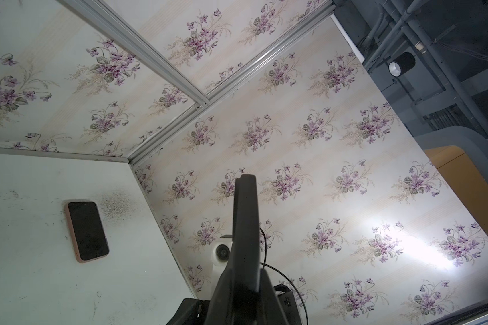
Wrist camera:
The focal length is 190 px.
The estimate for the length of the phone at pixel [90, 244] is 149 mm.
